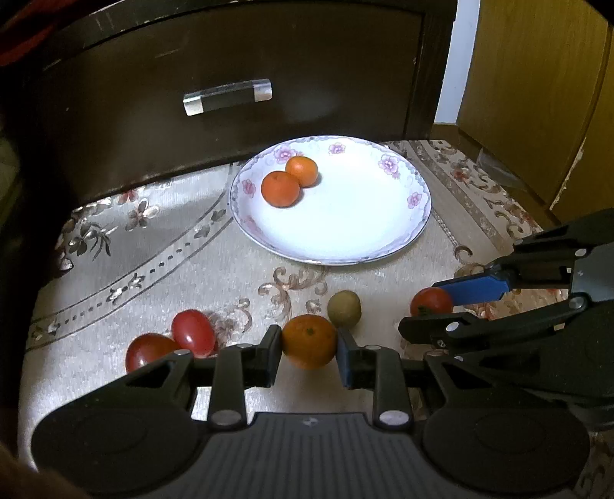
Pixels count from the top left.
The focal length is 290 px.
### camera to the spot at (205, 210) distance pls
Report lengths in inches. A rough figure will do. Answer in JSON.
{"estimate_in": 11}

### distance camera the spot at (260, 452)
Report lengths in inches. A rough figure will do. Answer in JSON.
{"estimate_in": 2}

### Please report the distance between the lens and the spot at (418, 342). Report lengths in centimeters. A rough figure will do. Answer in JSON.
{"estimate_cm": 15}

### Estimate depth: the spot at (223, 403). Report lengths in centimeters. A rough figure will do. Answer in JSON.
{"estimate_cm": 7}

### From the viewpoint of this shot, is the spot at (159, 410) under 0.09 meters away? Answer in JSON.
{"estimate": true}

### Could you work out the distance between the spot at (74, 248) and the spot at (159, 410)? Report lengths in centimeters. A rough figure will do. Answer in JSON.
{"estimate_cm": 30}

